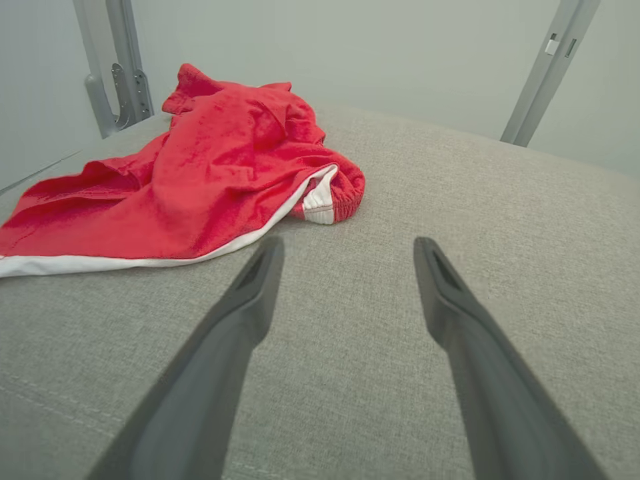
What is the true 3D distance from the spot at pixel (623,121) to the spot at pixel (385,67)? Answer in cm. 53.8 cm.
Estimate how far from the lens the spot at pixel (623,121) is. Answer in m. 0.645 m.
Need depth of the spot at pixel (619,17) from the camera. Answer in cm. 54.8 cm.
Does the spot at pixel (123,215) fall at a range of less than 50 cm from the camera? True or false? True.
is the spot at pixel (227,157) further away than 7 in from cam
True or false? True.
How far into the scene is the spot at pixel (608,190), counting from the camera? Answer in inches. 13.9 in.
